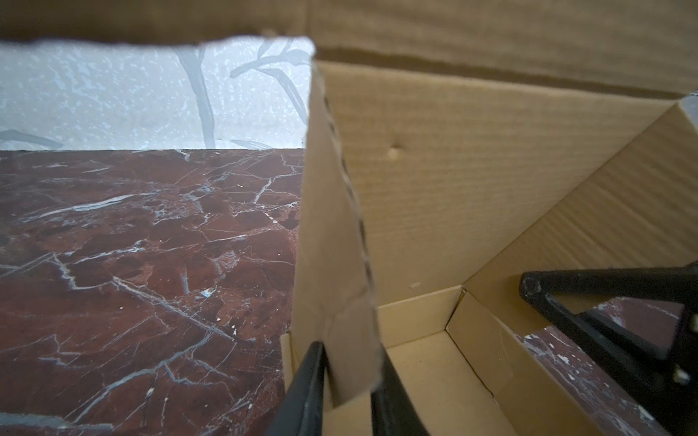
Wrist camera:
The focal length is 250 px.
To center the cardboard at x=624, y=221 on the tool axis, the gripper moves 0.13 m right and 0.03 m up.
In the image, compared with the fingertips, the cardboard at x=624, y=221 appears higher.
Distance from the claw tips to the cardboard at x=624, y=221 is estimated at 0.14 m.
